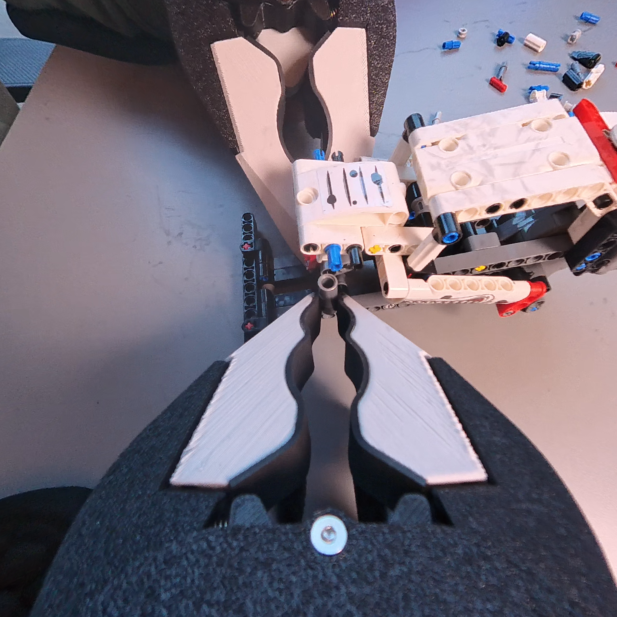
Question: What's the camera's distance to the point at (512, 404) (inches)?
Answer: 5.9 inches.

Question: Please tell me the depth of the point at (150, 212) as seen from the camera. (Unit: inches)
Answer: 8.5 inches.

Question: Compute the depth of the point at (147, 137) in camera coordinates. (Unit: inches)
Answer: 9.8 inches.

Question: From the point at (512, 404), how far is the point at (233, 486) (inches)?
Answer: 5.8 inches.

